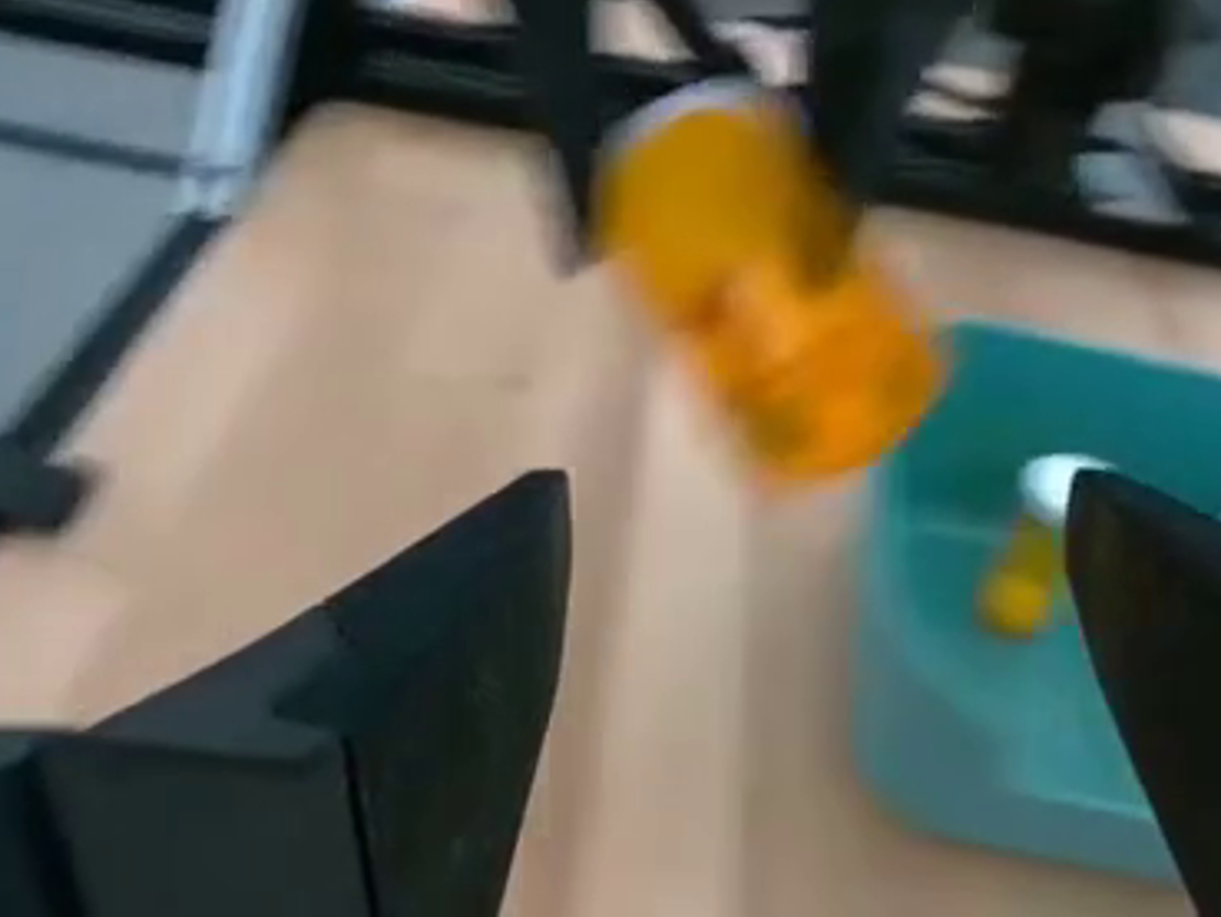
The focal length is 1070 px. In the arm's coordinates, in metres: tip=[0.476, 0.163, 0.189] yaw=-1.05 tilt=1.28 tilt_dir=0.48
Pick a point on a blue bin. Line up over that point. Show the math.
Blue bin: pixel (991, 753)
Going straight down, the gripper lands: below the picture
Gap right in the picture: about 0.073 m
Gap up in the picture: about 0.059 m
Picture right, in the arm's axes = (cos(yaw), sin(yaw)) = (cos(-1.05), sin(-1.05)) = (0.498, -0.867)
Picture up, in the arm's axes = (-sin(yaw), cos(yaw)) = (0.867, 0.498)
Move = gap right * picture right + gap up * picture up = 0.073 * (0.498, -0.867) + 0.059 * (0.867, 0.498) = (0.088, -0.034) m
Goal = tip + move = (0.476, 0.163) + (0.088, -0.034) = (0.564, 0.129) m
Length of the move = sqrt(0.088^2 + (-0.034)^2) = 0.094 m
Lined up before the move (within 0.02 m)? 0.094 >= 0.02, so no
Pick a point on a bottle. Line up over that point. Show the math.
Bottle: pixel (726, 223)
Going straight down, the gripper lands: below the picture
Gap right in the picture: about -0.006 m
Gap up in the picture: about 0.082 m
Picture right, in the arm's axes = (cos(yaw), sin(yaw)) = (cos(-1.05), sin(-1.05)) = (0.498, -0.867)
Picture up, in the arm's axes = (-sin(yaw), cos(yaw)) = (0.867, 0.498)
Move = gap right * picture right + gap up * picture up = -0.006 * (0.498, -0.867) + 0.082 * (0.867, 0.498) = (0.068, 0.046) m
Goal = tip + move = (0.476, 0.163) + (0.068, 0.046) = (0.544, 0.209) m
Length of the move = sqrt(0.068^2 + 0.046^2) = 0.082 m
Lined up before the move (within 0.02 m)? 0.082 >= 0.02, so no
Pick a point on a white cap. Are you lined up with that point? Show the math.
White cap: pixel (1034, 481)
Going straight down, the gripper lands: below the picture
Gap right in the picture: about 0.105 m
Gap up in the picture: about 0.149 m
Picture right, in the arm's axes = (cos(yaw), sin(yaw)) = (cos(-1.05), sin(-1.05)) = (0.498, -0.867)
Picture up, in the arm's axes = (-sin(yaw), cos(yaw)) = (0.867, 0.498)
Move = gap right * picture right + gap up * picture up = 0.105 * (0.498, -0.867) + 0.149 * (0.867, 0.498) = (0.181, -0.017) m
Goal = tip + move = (0.476, 0.163) + (0.181, -0.017) = (0.657, 0.146) m
Length of the move = sqrt(0.181^2 + (-0.017)^2) = 0.182 m
Lined up (within 0.02 m)? 0.182 >= 0.02, so no
